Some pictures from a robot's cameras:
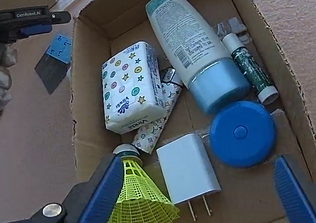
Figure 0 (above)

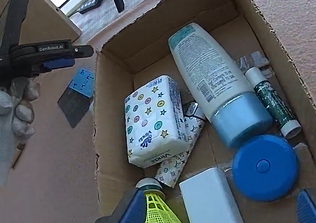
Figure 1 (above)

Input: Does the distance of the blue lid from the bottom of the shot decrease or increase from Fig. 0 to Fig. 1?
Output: decrease
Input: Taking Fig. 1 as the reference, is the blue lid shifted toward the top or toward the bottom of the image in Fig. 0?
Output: toward the top
